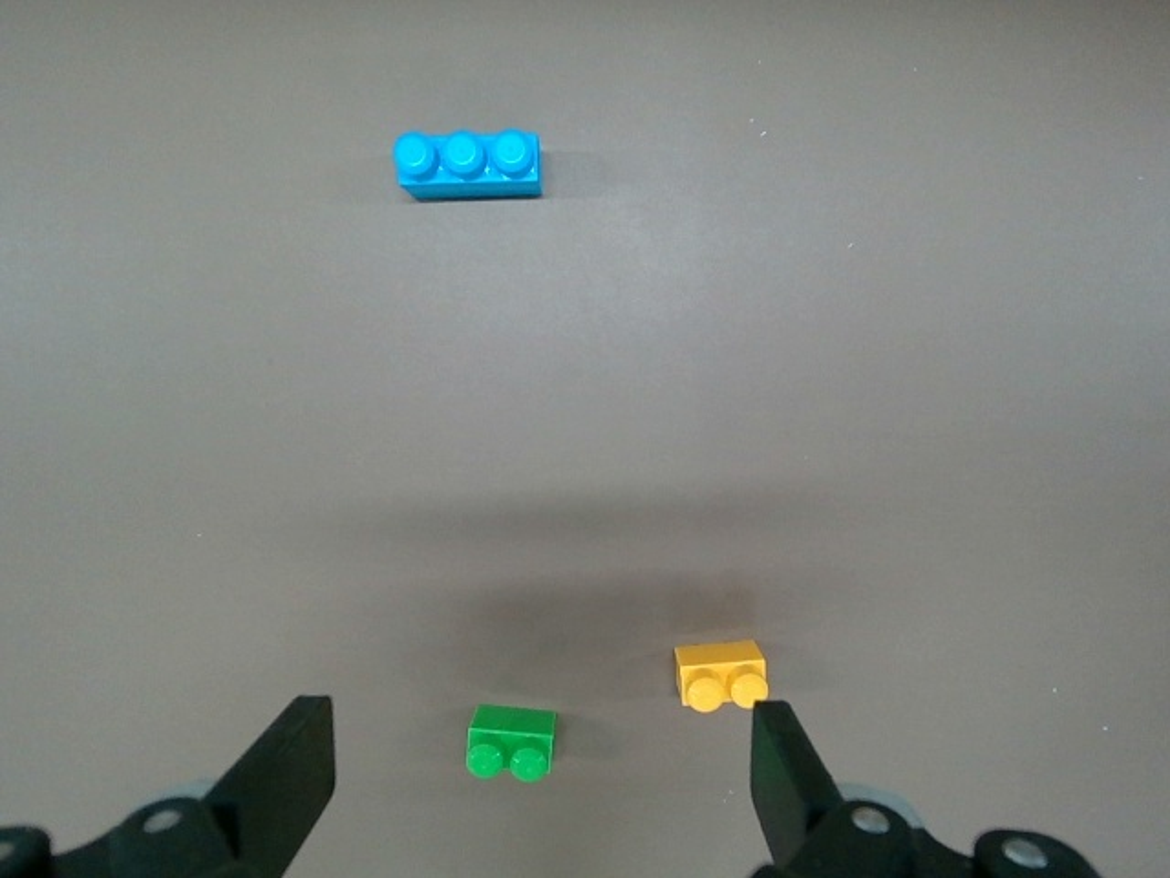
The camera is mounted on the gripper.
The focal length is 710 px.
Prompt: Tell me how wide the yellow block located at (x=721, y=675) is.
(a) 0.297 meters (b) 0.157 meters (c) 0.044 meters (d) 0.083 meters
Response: c

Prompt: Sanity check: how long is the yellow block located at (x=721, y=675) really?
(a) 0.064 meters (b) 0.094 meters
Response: a

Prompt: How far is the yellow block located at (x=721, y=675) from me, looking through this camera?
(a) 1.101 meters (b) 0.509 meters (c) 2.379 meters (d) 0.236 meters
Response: b

